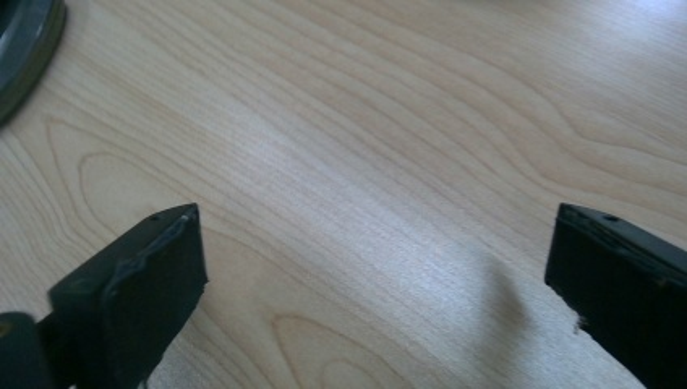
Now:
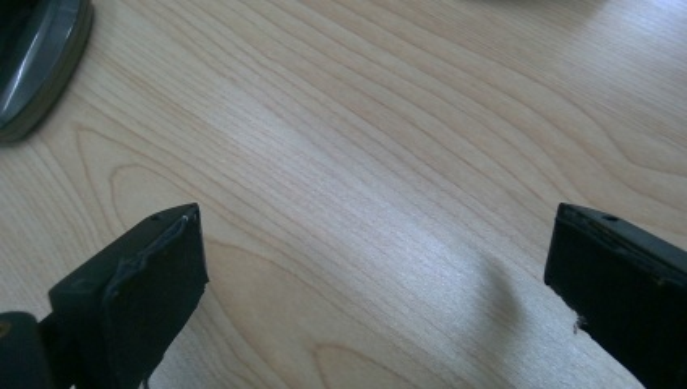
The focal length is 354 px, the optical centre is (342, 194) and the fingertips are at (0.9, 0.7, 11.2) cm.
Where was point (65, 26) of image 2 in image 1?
[35, 26]
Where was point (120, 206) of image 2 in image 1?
[88, 192]
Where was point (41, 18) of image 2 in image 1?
[10, 19]
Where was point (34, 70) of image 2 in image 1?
[3, 67]
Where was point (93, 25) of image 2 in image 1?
[66, 23]
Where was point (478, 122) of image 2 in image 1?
[468, 123]
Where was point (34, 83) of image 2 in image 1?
[3, 78]
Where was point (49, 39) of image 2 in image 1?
[18, 38]
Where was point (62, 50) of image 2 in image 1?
[32, 47]
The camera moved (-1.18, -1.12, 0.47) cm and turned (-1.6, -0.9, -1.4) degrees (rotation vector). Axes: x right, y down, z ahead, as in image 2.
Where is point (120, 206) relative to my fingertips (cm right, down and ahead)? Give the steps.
Match in image 1: (88, 192)
Lens distortion: small
With the camera's turn undone = (88, 192) rotated by (1.6, 0.9, 1.4) degrees = (96, 176)
Shift in y = 176 - 206 = -30 px
Pixels from centre = 176 - 194 = -18 px
Depth = (focal length * move down - pixels from centre * move ahead) / shift = (354 * (-1.12) - (-18) * 0.47) / (-30) = (-396.48 - (-8.46)) / (-30) = -388.02 / (-30) = 12.9 cm
Right of the camera = (x - centre x) * depth / focal length = (120 - 342) * 12.9 / 354 = -8.1 cm
Down from the camera = (y - centre y) * depth / focal length = (206 - 194) * 12.9 / 354 = 0.4 cm
Offset = (right, down, depth) - fingertips = (-8.1, 0.4, 12.9) - (0.9, 0.7, 11.2) = (-9.0, -0.3, 1.7) cm
Would closing now pinch that exact spot? no
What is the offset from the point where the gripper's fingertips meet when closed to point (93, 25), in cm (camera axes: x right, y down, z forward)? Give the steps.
Match in image 1: (66, 23)
Lens distortion: small
With the camera's turn undone = (66, 23) rotated by (1.6, 0.9, 1.4) degrees = (75, 6)
Shift in y = 6 - 25 = -19 px
Pixels from centre = 6 - 194 = -188 px
Depth = (focal length * move down - pixels from centre * move ahead) / shift = (354 * (-1.12) - (-188) * 0.47) / (-19) = (-396.48 - (-88.36)) / (-19) = -308.12 / (-19) = 16.2 cm
Right of the camera: about -11.6 cm
Down from the camera: about -7.8 cm
Offset = (right, down, depth) - fingertips = (-11.6, -7.8, 16.2) - (0.9, 0.7, 11.2) = (-12.5, -8.5, 5.0) cm
Would closing now pinch that exact spot? no
